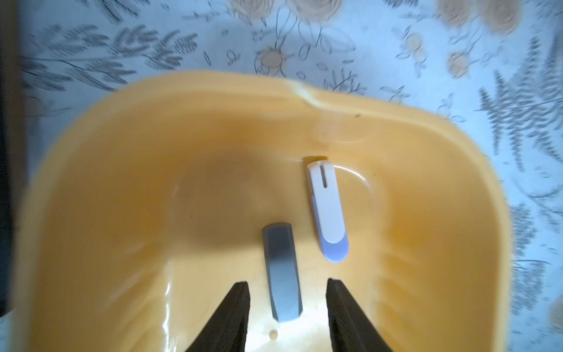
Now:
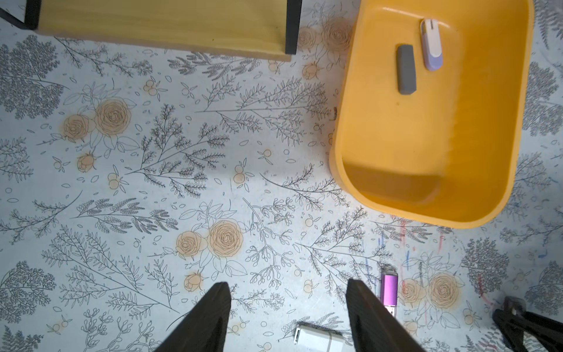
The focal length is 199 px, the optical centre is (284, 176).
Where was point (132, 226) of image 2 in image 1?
out of view
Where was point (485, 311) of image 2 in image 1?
out of view
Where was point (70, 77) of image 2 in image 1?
out of view
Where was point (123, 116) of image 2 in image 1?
out of view
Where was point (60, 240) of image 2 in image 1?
out of view
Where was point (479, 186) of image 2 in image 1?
out of view
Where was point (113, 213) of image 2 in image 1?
out of view
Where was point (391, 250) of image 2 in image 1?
out of view
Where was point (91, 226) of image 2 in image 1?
out of view
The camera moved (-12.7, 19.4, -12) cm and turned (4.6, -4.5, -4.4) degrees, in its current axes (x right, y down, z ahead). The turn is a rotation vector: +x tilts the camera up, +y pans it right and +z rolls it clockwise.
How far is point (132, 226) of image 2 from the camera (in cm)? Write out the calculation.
Match in image 1: out of view, so can't triangulate
Depth ≈ 21.6 cm
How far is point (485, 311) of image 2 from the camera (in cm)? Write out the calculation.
Match in image 1: out of view, so can't triangulate
Depth ≈ 23.5 cm
